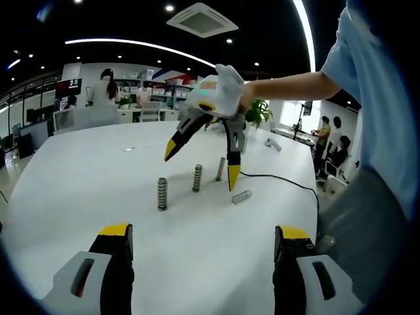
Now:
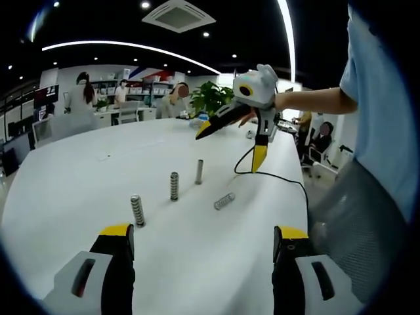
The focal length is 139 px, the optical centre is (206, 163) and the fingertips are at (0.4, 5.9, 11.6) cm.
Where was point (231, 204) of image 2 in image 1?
[247, 201]
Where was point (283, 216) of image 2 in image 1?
[295, 217]
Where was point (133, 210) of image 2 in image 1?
[158, 193]
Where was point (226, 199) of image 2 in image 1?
[243, 195]
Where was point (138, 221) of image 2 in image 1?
[161, 204]
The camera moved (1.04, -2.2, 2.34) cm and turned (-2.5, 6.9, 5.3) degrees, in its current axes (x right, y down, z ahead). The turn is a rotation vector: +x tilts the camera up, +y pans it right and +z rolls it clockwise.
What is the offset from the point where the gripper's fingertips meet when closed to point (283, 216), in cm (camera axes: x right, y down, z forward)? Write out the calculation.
Match in image 1: (295, 217)
Lens distortion: large, but it has little effect on this depth
Corrected for the turn = (295, 217) rotated by (2.5, -6.9, -5.3) degrees = (276, 200)
Disparity in y = 200 − 216 = -16 px
Pixels from centre = 200 − 163 = 37 px
Depth = (focal length × move down − pixels from centre × move ahead) ÷ disparity = (139 × (-2.2) − 37 × 2.34) ÷ (-16) = (-305.8 − 86.58) ÷ (-16) = -392.38 ÷ (-16) = 24.5 cm
Right of the camera ≈ 16.4 cm
Down from the camera ≈ 11.5 cm
From the fingertips = (right, down, depth) − fingertips = (16.4, 11.5, 24.5) − (0.4, 5.9, 11.6) = (16.0, 5.6, 12.9) cm
Between the fingers? no
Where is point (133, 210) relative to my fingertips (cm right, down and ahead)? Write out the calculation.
Match in image 1: (158, 193)
Lens distortion: too large to triangulate
Depth by eye ≈ 17.1 cm
Right of the camera ≈ -10.4 cm
Down from the camera ≈ 6.9 cm
From the fingertips = (right, down, depth) − fingertips = (-10.4, 6.9, 17.1) − (0.4, 5.9, 11.6) = (-10.8, 1.0, 5.5) cm
Between the fingers? no
